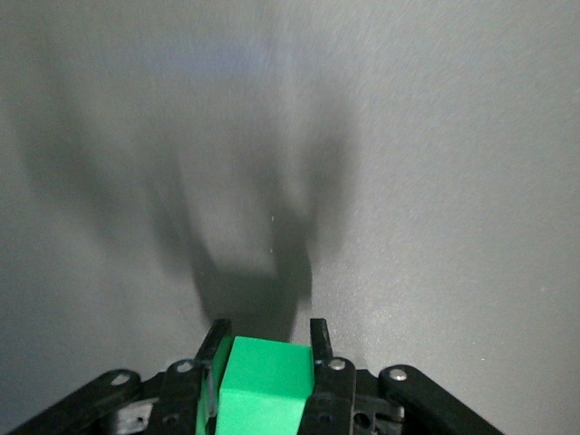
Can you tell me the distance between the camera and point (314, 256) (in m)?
0.17

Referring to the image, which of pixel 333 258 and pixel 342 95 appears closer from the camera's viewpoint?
pixel 342 95

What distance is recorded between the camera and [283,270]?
0.17 metres

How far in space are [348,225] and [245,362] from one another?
75 millimetres

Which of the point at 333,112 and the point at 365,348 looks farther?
the point at 365,348

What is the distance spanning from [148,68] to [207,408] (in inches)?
5.11

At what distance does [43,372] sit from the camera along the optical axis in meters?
0.19

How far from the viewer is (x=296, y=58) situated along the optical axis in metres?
0.14

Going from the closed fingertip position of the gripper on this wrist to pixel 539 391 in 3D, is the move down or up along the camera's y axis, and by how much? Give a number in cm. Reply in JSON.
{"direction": "down", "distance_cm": 3.5}

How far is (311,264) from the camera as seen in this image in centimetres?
17.0

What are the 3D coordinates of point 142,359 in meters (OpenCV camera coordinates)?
(-0.080, 0.074, 0.187)

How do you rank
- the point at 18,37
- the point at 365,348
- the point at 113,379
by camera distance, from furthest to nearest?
the point at 365,348, the point at 18,37, the point at 113,379

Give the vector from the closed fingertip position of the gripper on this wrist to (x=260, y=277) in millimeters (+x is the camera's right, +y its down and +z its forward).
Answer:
(-5, -35, 8)

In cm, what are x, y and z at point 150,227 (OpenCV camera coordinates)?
(-6.6, 0.3, 16.2)

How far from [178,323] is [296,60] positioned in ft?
0.45

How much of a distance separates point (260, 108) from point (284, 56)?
0.02 metres

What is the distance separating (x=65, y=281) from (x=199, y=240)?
71 mm

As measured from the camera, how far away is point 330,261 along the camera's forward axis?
0.17 meters

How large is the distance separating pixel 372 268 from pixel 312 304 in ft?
0.12

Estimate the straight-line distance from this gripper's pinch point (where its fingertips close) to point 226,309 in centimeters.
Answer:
3.2

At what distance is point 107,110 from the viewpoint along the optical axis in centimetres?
14.4

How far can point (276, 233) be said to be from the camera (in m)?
0.16

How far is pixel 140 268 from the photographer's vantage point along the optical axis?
0.17 m

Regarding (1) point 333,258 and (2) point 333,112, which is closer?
(2) point 333,112

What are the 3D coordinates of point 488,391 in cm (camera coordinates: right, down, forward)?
(11.1, 9.7, 19.8)

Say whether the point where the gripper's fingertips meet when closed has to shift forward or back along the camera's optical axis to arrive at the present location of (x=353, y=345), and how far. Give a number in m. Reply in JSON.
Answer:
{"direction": "forward", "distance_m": 0.022}

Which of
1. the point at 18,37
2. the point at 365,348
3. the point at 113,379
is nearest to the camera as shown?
the point at 113,379
